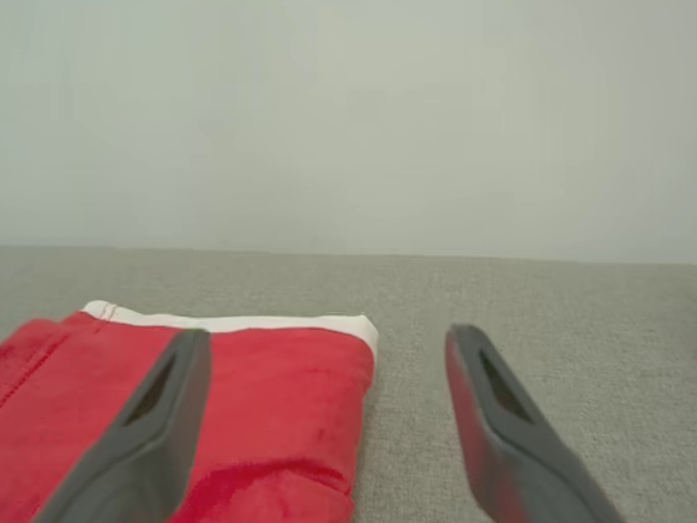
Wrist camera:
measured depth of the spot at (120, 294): 415 millimetres.
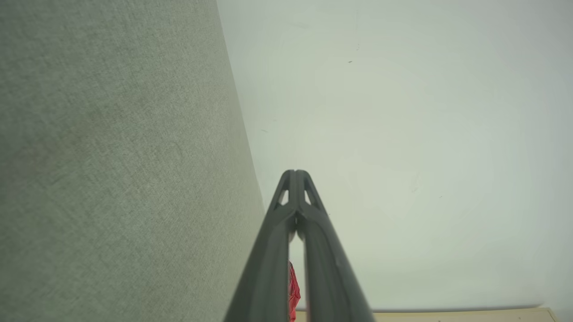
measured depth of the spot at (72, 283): 117 millimetres.
